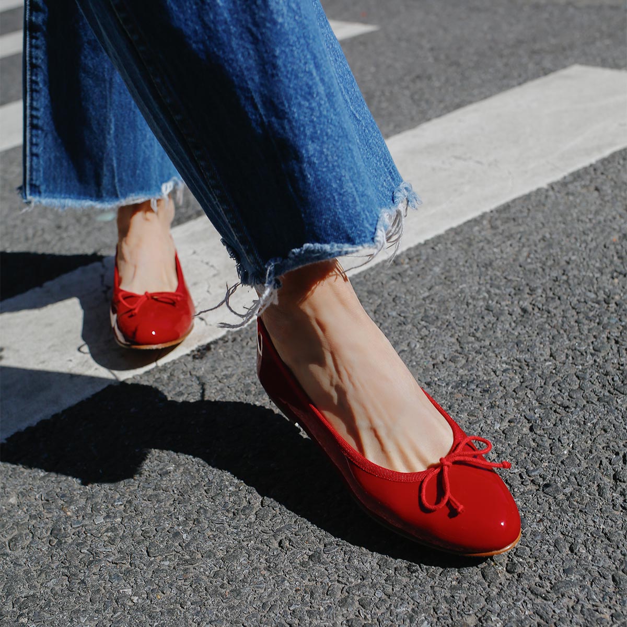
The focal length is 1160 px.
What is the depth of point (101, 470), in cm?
81.3
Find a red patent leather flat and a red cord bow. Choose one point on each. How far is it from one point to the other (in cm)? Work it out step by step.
Red patent leather flat: at (407, 496), depth ≈ 70.1 cm
Red cord bow: at (459, 459), depth ≈ 71.0 cm
Gap across the image ≈ 3.9 cm
Depth gap = 71.0 - 70.1 = 0.9 cm
Total distance = sqrt(gap across the image^2 + depth gap^2) = sqrt(3.9^2 + 0.9^2) = 4.0 cm
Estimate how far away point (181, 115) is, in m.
0.648
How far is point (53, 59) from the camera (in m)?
0.930
